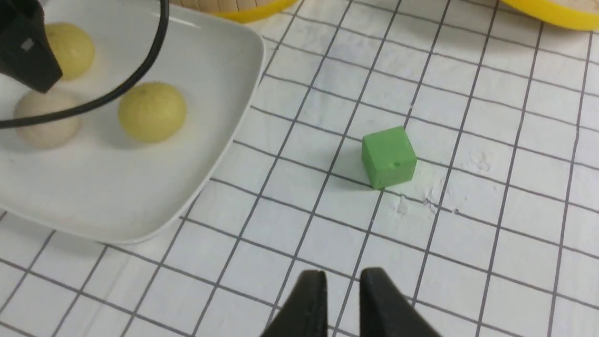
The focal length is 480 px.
is point x=243, y=313 closer than 44 cm to the camera
Write 1 for yes and 0 for no. 1
Looking at this photo, is point x=32, y=177 or point x=317, y=52 farther from where the picture was taken? Use a full sentence. Between point x=32, y=177 and point x=317, y=52, the greater distance from the camera belongs to point x=317, y=52.
Point x=96, y=131 to point x=573, y=0, how far? Use a full sentence. The distance separating point x=96, y=131 and point x=573, y=0 is roughly 48.1 cm.
I'd like the distance from the camera to point x=333, y=36. Use a full sentence. In this image, the depth of point x=333, y=36 is roughly 48.5 cm.
Please compute the straight-line distance between point x=243, y=313 and point x=317, y=52. Use a full sentence. The actual distance between point x=243, y=313 and point x=317, y=52 is close to 26.0 cm.
